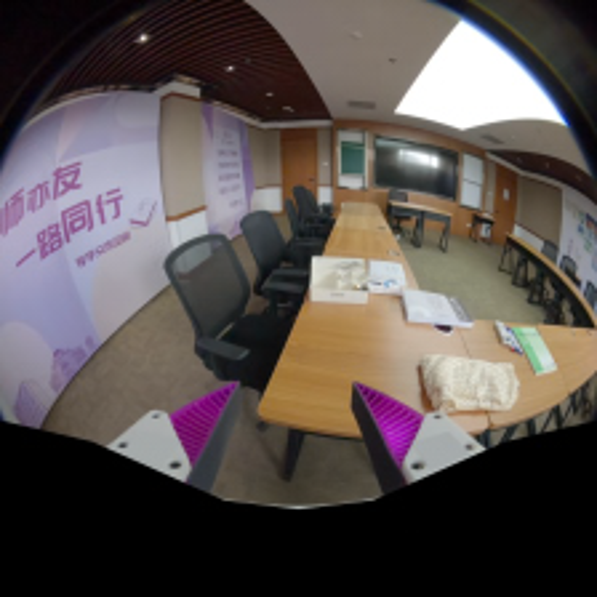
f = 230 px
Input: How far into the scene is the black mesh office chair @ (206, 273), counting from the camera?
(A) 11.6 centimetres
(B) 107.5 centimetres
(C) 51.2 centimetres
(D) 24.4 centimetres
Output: (B)
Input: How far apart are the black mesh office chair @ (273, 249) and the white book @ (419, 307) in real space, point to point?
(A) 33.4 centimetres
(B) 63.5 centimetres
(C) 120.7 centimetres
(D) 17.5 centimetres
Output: (C)
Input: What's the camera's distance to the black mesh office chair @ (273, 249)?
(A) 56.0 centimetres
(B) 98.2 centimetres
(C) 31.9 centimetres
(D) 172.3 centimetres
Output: (D)
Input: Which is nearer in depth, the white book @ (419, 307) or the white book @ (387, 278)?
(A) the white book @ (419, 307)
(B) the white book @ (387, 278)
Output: (A)
